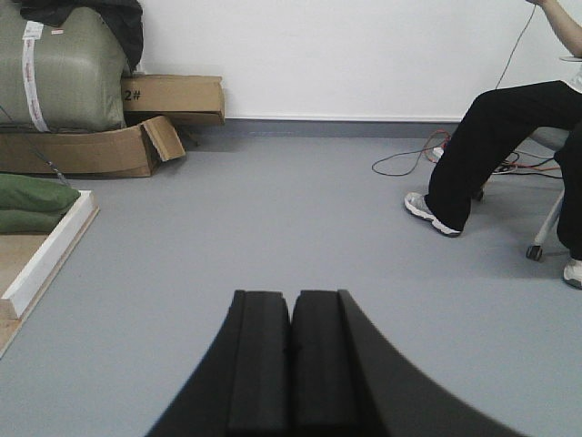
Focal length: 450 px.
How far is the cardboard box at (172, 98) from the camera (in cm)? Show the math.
Physical size ≈ 24.3 cm
Edge pixels: (172, 121), (173, 75)
Size in the image = √((173 - 172)² + (121 - 75)²) = 46 px
Distance = focal length × physical size / size in the image = 450 × 24.3 / 46 = 237.7 cm
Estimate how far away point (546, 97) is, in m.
1.62
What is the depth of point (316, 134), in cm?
271.8
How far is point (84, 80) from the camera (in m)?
1.99
